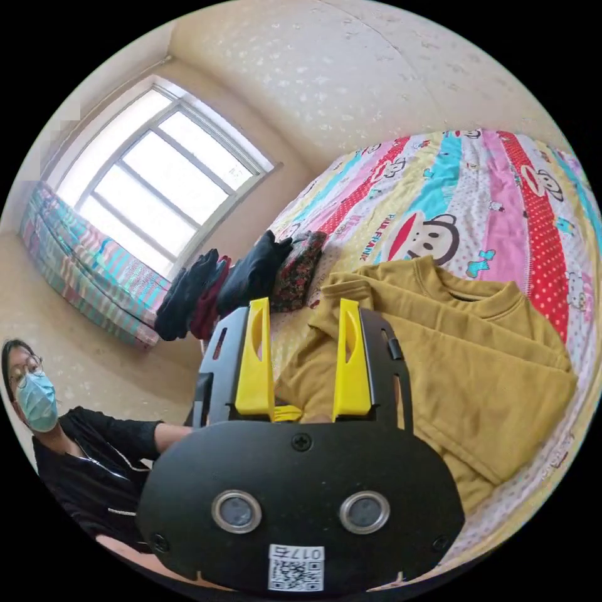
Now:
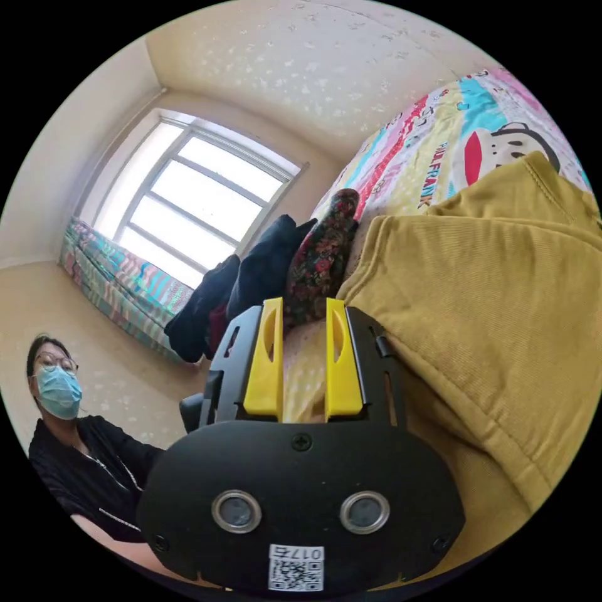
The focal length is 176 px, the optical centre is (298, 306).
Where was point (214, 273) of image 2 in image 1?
[200, 264]
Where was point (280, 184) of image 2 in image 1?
[250, 175]
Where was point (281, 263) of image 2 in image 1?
[271, 275]
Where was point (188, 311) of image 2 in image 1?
[179, 297]
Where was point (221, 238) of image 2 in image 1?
[184, 220]
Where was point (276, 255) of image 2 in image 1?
[268, 269]
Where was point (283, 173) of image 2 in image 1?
[255, 166]
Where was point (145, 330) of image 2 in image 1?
[101, 310]
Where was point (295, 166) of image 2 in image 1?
[269, 163]
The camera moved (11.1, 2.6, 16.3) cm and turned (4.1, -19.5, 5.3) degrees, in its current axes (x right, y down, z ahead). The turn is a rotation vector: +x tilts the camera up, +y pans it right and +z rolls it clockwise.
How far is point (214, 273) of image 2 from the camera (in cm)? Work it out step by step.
Same point in image 1: (200, 264)
Lens distortion: too large to triangulate
Estimated depth ≈ 52.6 cm
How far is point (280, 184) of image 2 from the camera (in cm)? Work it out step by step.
Same point in image 1: (250, 175)
Lens distortion: too large to triangulate
Estimated depth ≈ 152.6 cm
